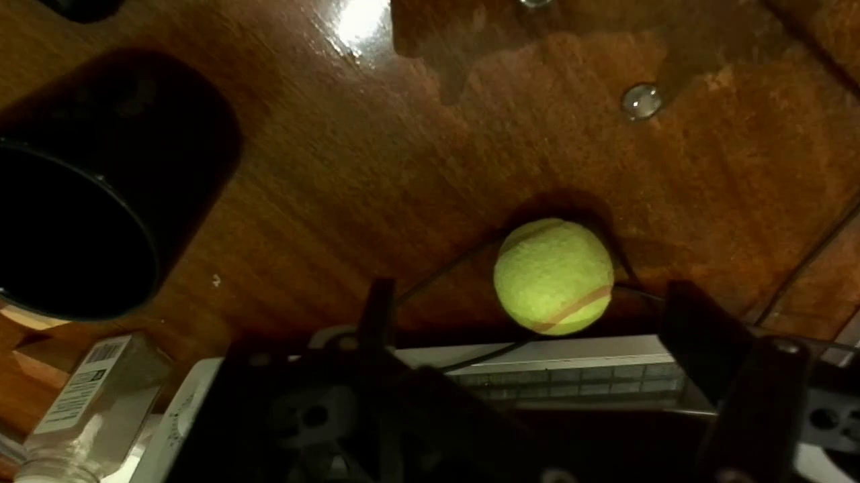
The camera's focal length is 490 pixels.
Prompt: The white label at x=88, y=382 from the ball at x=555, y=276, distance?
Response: Approximately 29.8 cm.

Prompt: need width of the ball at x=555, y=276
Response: My estimate is 6.2 cm.

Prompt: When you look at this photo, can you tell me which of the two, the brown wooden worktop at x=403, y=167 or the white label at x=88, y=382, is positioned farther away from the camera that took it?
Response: It would be the white label.

